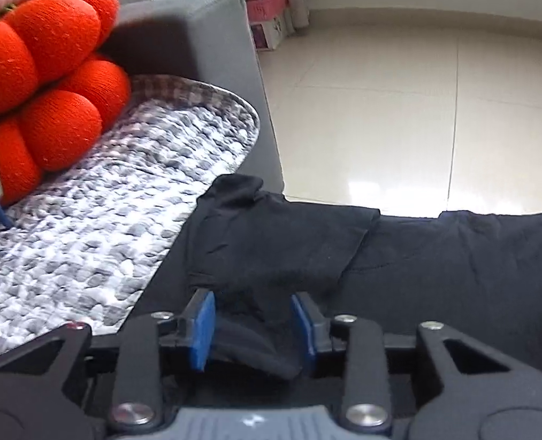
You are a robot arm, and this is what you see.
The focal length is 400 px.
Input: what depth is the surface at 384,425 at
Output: 5.7 cm
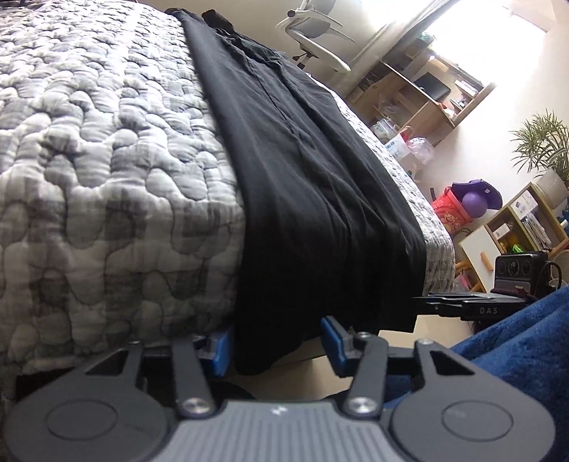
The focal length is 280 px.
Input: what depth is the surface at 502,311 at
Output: 21.6 cm
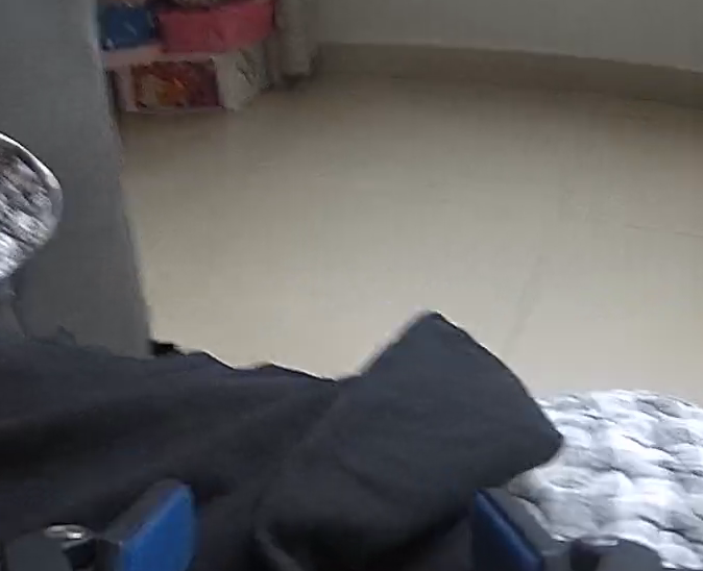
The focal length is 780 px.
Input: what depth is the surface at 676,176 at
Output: 141.1 cm
